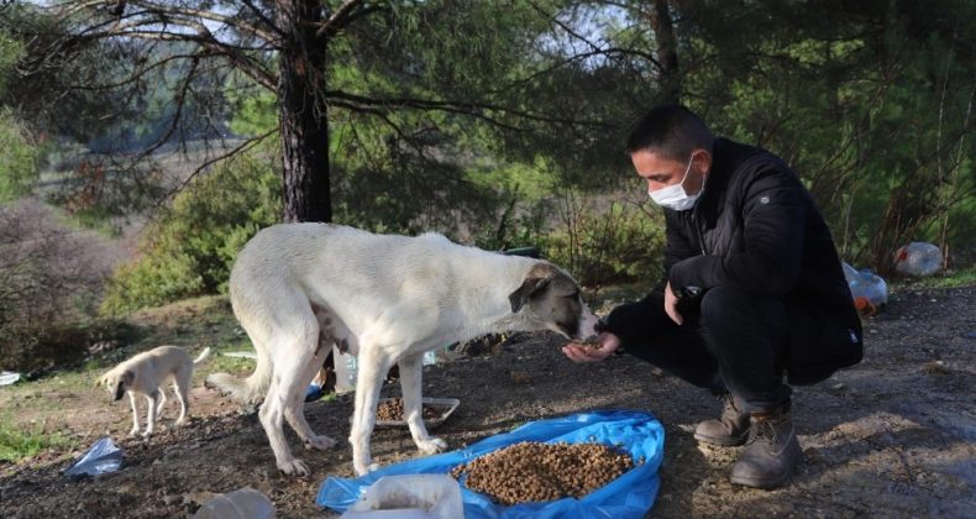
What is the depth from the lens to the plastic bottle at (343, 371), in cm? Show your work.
Edges: (338, 347), (339, 394)
Physical span across the line of sight ~ 34.7 cm
Span in pixels = sqrt((339 - 338)**2 + (394 - 347)**2) = 47 px
Focal length ~ 750 px
Depth = focal length * physical span / span in pixels = 750 * 34.7 / 47 = 553.7 cm
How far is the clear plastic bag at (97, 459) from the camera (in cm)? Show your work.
Edges: (71, 476), (110, 437)
Physical span across the line of sight ~ 30.2 cm
Span in pixels = sqrt((110 - 71)**2 + (476 - 437)**2) = 55 px
Depth = focal length * physical span / span in pixels = 750 * 30.2 / 55 = 411.8 cm
